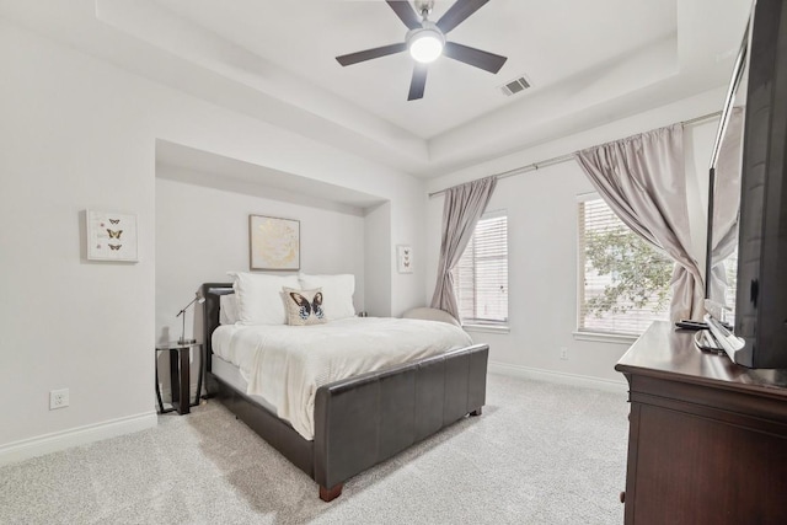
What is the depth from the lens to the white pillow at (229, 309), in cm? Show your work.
Opposite edges: (226, 294), (229, 324)
Real size parallel to the image plane ≈ 29.1 cm
Apparent size = √((229 − 226)² + (324 − 294)²) = 30 px
Focal length ≈ 340 px
Depth = focal length × real size / apparent size = 340 × 29.1 / 30 = 329.8 cm
